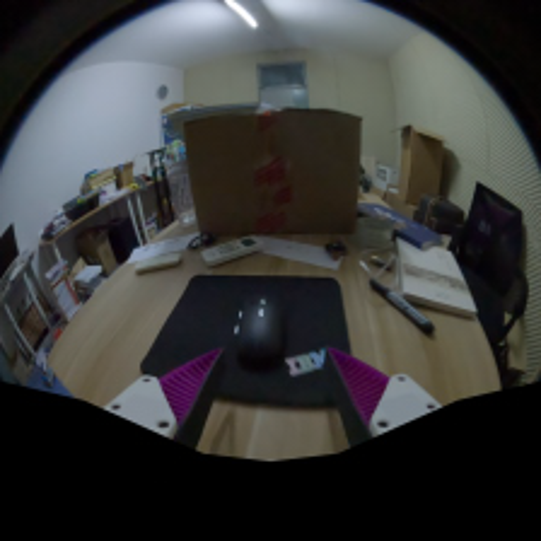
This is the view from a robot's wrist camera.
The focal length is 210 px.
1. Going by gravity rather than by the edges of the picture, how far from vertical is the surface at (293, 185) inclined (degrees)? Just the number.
1
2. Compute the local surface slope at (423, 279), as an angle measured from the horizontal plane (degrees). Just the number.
1
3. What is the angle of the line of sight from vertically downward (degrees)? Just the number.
57
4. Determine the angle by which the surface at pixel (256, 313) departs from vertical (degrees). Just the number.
83
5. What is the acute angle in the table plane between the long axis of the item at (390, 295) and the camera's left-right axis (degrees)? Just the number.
65
